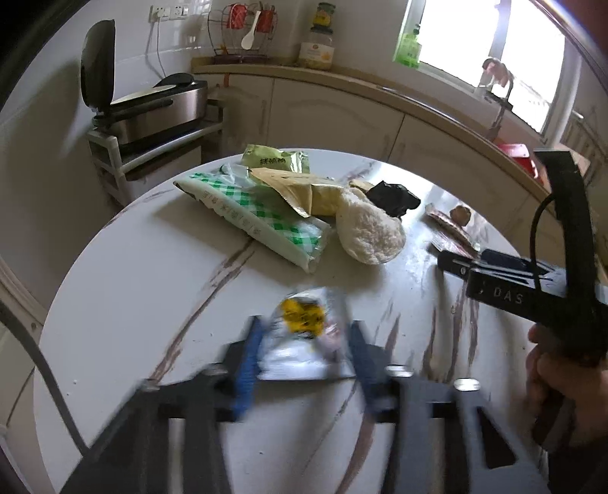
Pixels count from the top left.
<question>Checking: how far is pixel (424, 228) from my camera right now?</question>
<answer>Roughly 25.7 cm from the viewpoint.</answer>
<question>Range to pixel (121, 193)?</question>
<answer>It's 55.5 cm away.</answer>
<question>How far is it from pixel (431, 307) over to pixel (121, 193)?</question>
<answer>Close to 79.7 cm.</answer>
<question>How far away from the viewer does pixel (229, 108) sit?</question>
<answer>The camera is 74.9 cm from pixel (229, 108).</answer>
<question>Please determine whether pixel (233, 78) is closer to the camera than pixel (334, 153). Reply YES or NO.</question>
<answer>NO</answer>
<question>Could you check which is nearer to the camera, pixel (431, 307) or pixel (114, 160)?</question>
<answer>Pixel (431, 307) is in front.</answer>
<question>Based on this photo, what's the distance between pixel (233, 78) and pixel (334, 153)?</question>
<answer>Approximately 69.1 cm.</answer>
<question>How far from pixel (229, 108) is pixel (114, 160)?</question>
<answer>About 48.2 cm, straight-line.</answer>
